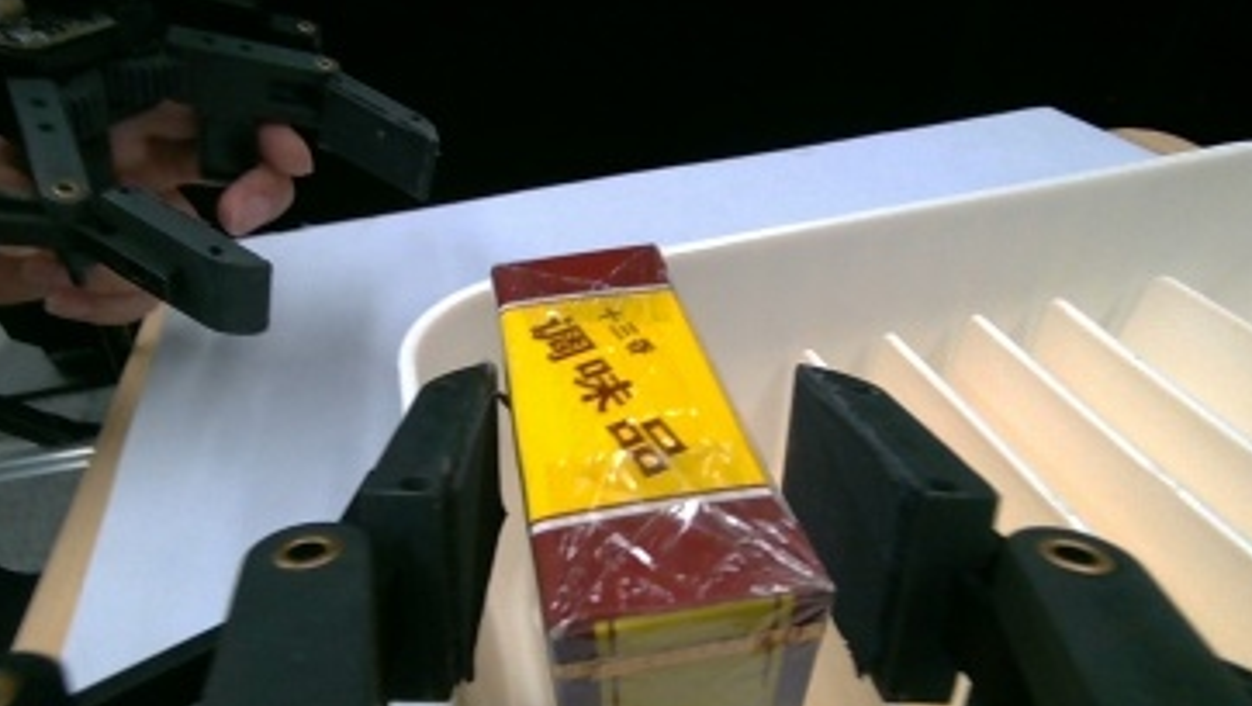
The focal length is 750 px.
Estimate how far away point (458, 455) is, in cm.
8.1
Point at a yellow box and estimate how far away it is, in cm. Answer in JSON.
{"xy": [651, 507], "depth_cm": 7.7}
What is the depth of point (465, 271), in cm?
33.6
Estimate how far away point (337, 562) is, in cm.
6.7
